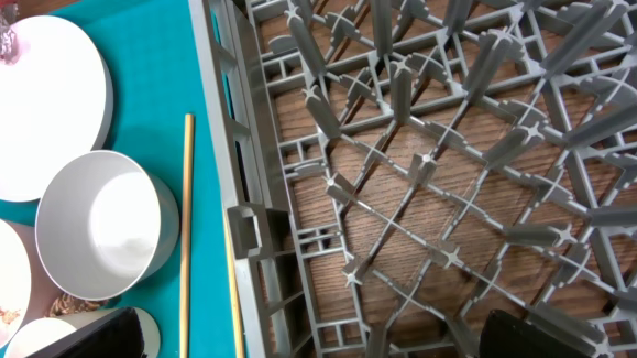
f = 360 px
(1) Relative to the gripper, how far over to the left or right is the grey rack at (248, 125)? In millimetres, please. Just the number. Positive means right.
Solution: -44
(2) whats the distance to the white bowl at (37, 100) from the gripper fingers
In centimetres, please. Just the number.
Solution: 41.6
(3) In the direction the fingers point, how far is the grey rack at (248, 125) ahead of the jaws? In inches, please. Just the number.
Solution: 7.0
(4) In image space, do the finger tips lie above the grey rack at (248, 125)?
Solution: no
